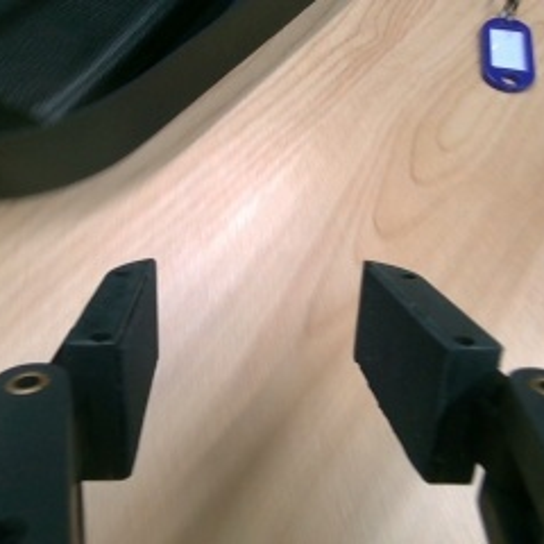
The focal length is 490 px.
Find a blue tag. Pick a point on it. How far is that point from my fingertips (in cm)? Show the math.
Where the fingertips would meet: pixel (253, 305), depth ≈ 11.4 cm
Blue tag: pixel (506, 35), depth ≈ 22.1 cm
Forward = object depth − fingertip depth = 22.1 − 11.4 = 10.7 cm
Right of the fingertips ≈ 12.4 cm
Down from the fingertips ≈ -11.5 cm
Straight-line distance = √(forward² + right² + down²) = √(10.7² + 12.4² + (-11.5)²) = 20.0 cm
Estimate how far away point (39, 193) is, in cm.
18.1
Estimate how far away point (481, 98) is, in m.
0.206
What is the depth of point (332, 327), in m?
0.154
